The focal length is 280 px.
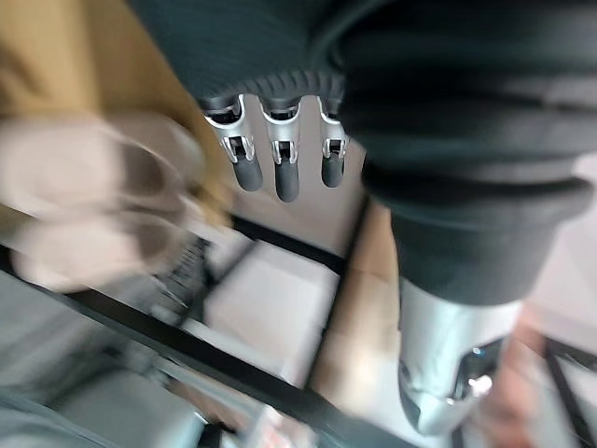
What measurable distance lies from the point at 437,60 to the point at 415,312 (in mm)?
58

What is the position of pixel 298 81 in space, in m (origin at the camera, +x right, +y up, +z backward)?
(-0.002, 0.034, -0.064)

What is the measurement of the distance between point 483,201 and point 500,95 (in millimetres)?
17

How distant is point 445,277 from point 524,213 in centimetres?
2.1

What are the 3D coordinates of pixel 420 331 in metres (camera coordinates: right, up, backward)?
(0.031, -0.027, -0.077)

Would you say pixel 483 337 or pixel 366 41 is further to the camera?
pixel 483 337

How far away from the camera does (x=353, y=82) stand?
0.183ft

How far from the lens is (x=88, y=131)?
279 millimetres

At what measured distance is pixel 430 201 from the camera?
0.06 meters

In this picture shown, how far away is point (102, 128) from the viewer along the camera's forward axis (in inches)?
11.51

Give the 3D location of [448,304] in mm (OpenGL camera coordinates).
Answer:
(34, -18, -68)

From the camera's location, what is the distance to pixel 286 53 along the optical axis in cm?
5.7

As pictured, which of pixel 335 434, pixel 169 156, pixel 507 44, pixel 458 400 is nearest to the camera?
pixel 507 44

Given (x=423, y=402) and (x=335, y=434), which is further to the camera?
(x=335, y=434)

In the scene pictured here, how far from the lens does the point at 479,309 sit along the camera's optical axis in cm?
6.5

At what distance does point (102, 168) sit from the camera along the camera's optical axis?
302 mm

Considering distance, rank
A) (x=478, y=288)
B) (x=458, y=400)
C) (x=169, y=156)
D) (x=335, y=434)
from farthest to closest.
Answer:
(x=169, y=156)
(x=335, y=434)
(x=458, y=400)
(x=478, y=288)

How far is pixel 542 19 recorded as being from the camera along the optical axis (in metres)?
0.04

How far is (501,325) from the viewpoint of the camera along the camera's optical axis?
0.07m

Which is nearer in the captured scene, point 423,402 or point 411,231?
point 411,231

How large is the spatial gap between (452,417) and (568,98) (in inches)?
3.75

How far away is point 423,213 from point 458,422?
0.08m

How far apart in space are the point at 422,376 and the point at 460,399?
0.01 metres
